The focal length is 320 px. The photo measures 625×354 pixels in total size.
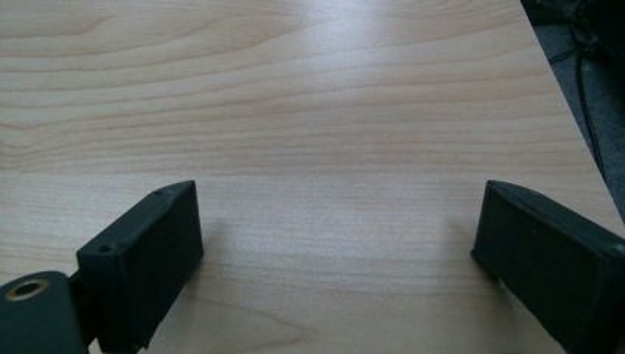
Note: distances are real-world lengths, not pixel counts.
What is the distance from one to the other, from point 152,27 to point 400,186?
134 mm

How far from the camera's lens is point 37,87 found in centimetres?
13.1

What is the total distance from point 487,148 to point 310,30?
9.1 centimetres

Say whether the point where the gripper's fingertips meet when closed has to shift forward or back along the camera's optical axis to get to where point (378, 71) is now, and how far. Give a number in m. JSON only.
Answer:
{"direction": "forward", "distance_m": 0.022}

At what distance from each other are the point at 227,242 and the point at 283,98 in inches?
2.39

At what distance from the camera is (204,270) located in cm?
9.7

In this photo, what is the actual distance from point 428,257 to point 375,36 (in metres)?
0.10

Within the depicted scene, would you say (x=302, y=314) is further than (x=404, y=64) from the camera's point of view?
No

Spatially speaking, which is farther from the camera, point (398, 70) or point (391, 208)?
point (398, 70)

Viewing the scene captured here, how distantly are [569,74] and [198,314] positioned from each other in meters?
1.26

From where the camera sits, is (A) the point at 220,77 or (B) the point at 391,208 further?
(A) the point at 220,77

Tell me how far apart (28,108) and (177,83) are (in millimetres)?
58

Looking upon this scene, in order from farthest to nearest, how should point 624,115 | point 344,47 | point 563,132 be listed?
point 624,115
point 344,47
point 563,132

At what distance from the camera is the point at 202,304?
0.09 meters

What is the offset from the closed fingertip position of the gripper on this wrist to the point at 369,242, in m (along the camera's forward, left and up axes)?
(-0.012, -0.009, -0.014)

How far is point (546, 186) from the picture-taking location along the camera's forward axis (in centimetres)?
10.9

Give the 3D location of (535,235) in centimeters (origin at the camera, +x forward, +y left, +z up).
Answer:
(6.6, -4.7, -1.2)

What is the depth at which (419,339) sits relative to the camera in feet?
0.29

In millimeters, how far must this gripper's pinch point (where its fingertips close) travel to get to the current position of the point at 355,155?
16

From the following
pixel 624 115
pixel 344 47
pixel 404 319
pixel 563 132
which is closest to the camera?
pixel 404 319

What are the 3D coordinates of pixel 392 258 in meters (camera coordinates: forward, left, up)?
(0.098, -0.025, -0.025)

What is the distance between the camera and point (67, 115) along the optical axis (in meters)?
0.12

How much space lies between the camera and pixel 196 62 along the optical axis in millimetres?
138

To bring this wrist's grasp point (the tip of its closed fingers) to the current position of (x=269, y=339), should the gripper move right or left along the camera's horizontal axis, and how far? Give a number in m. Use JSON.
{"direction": "left", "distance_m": 0.021}

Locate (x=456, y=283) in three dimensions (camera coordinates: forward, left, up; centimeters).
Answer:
(9.4, -4.3, -3.2)

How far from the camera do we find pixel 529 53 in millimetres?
139

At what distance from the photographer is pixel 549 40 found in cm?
104.7
